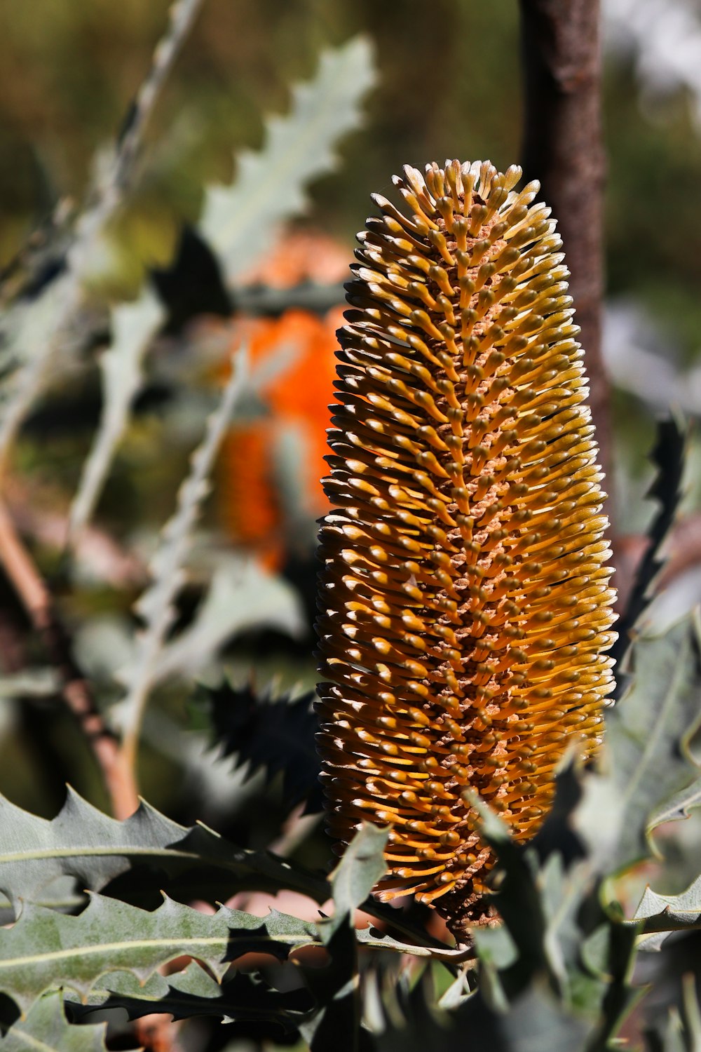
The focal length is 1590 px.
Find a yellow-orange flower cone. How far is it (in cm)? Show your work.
Position in the image: (460, 534)
Edges: (450, 924), (471, 166)
Span in the image = sqrt((471 - 450)^2 + (924 - 166)^2) = 758 px
Real span: about 12.0 cm
Distance = focal length * real span / span in the image = 1590 * 12.0 / 758 = 25.2 cm
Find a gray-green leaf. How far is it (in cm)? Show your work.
Position in the image: (288, 159)
Edges: (219, 256), (368, 41)
Span in the image = sqrt((368 - 219)^2 + (256 - 41)^2) = 262 px
Real span: about 6.6 cm
Distance = focal length * real span / span in the image = 1590 * 6.6 / 262 = 40.1 cm
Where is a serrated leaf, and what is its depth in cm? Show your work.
Position in the image: (172, 563)
Edges: (125, 761), (242, 348)
Span in the image = sqrt((242 - 125)^2 + (761 - 348)^2) = 429 px
Real span: about 9.4 cm
Distance = focal length * real span / span in the image = 1590 * 9.4 / 429 = 34.8 cm
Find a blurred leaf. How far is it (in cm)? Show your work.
Position in the image: (657, 530)
Edges: (617, 694), (678, 423)
Span in the image = sqrt((678 - 617)^2 + (694 - 423)^2) = 278 px
Real span: about 5.1 cm
Distance = focal length * real span / span in the image = 1590 * 5.1 / 278 = 29.2 cm
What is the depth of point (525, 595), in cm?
25.5
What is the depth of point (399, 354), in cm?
24.9
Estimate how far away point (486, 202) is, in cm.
25.1
